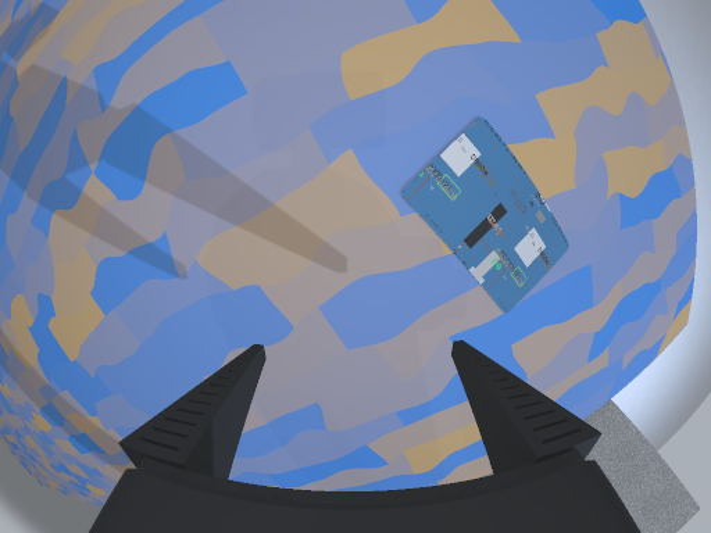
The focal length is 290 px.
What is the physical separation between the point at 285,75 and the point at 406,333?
13.4 cm

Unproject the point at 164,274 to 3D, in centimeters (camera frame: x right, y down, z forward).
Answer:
(-10.0, 0.4, 12.9)

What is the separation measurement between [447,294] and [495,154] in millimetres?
70

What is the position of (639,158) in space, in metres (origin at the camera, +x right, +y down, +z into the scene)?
(0.182, -0.069, 0.112)

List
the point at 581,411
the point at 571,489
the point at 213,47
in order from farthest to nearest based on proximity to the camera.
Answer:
the point at 581,411, the point at 213,47, the point at 571,489

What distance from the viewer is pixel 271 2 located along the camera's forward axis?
0.294 feet

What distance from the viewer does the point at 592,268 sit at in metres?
0.134

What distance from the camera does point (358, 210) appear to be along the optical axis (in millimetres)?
122

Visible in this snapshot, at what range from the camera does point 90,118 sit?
0.099 meters

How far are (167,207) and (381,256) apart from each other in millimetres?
106

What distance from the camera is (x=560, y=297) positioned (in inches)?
5.45

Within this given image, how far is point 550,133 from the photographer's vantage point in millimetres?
111

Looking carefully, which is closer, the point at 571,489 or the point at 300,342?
the point at 571,489

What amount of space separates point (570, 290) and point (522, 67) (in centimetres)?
12.5

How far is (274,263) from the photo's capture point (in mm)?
129

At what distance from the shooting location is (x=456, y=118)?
11.0 centimetres

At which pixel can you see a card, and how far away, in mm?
(489, 214), 123 mm

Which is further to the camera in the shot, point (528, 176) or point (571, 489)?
point (528, 176)
